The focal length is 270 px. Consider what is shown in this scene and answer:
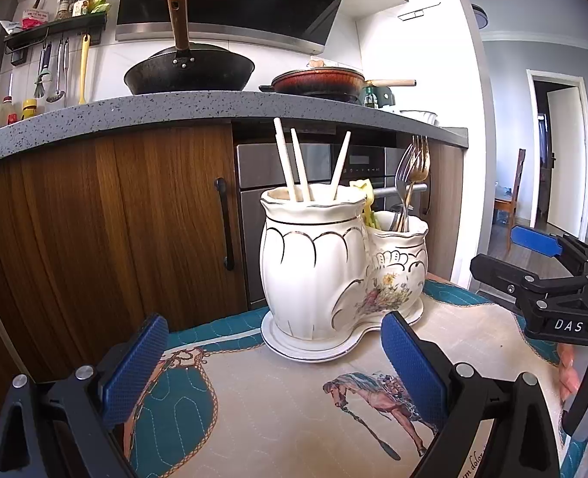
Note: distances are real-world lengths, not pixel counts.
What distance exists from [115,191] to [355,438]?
393 millimetres

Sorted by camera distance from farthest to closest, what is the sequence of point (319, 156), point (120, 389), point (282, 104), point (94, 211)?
point (319, 156) → point (282, 104) → point (94, 211) → point (120, 389)

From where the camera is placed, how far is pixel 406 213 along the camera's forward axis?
27.0 cm

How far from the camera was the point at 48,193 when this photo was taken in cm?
24.3

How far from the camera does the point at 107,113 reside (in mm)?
250

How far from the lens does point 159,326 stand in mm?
95

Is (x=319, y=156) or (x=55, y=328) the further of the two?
(x=319, y=156)

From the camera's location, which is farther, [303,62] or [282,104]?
[303,62]

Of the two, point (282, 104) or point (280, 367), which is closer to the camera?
point (280, 367)

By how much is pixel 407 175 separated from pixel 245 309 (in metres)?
0.36

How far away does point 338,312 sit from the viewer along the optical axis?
199mm

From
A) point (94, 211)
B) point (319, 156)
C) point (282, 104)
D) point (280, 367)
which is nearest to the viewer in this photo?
point (280, 367)

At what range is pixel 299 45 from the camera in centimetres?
93.8

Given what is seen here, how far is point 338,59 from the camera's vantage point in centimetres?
112.8

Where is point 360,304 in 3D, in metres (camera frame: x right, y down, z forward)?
(0.056, 0.053, 0.212)

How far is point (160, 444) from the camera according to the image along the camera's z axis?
130 mm

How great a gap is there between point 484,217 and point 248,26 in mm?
1250

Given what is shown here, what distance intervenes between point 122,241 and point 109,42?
2.737 feet

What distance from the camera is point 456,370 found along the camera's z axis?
6.5 centimetres

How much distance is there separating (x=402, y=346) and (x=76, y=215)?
0.40 meters

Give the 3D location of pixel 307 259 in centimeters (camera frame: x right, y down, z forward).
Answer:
(1.0, 1.4, 18.3)

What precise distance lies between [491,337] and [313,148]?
1.401 ft

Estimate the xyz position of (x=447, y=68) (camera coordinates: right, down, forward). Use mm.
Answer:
(695, -745, 849)
